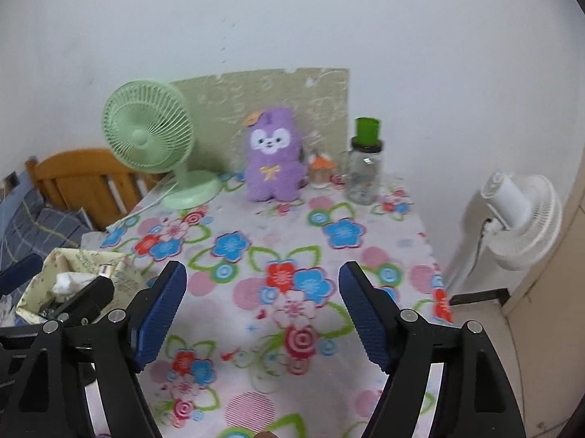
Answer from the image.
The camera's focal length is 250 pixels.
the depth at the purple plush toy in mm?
542
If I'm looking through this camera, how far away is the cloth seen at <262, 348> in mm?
291
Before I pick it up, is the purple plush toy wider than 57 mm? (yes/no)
yes
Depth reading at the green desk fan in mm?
425
